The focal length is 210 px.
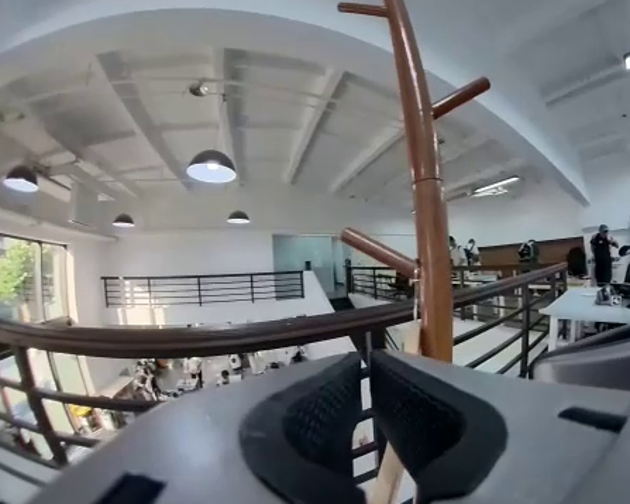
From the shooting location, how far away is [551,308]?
2.920ft

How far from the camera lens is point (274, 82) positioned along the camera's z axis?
2.743 metres

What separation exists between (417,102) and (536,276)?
1813 mm

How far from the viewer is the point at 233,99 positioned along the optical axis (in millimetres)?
3017

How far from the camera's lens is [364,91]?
9.273 ft

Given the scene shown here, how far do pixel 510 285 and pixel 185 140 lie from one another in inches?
208.34

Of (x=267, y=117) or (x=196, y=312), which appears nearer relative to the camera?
(x=267, y=117)

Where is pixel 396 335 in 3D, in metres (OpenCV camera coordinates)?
(2.032, 2.176, 4.968)

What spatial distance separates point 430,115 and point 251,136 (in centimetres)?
472.9

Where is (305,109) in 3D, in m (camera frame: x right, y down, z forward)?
(-0.263, -2.501, 3.368)

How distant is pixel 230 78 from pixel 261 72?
45.2 centimetres

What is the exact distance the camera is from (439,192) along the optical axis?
17.4 centimetres

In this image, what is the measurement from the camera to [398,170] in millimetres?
5095

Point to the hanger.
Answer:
(382,500)

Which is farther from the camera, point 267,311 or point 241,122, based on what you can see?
point 267,311

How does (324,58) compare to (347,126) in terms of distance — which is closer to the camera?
(324,58)

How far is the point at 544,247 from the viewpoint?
3.316 m

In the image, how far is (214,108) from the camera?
3.010m
